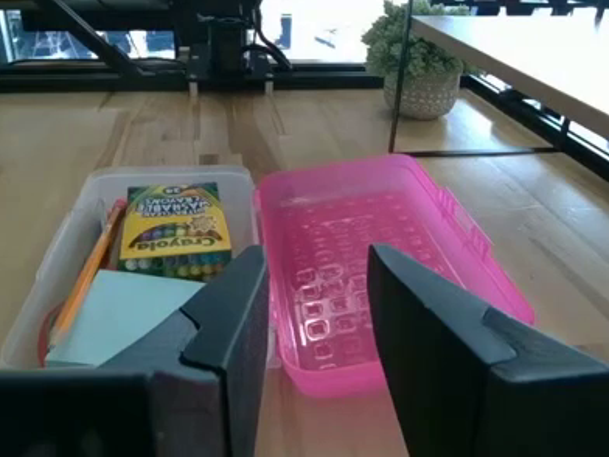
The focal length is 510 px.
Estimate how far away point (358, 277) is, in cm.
35.1
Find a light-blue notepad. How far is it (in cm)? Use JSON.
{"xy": [131, 302], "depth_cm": 29.2}
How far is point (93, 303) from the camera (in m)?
0.289
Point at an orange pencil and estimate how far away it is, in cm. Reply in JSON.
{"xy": [72, 306], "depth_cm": 28.5}
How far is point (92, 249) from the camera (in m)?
0.369
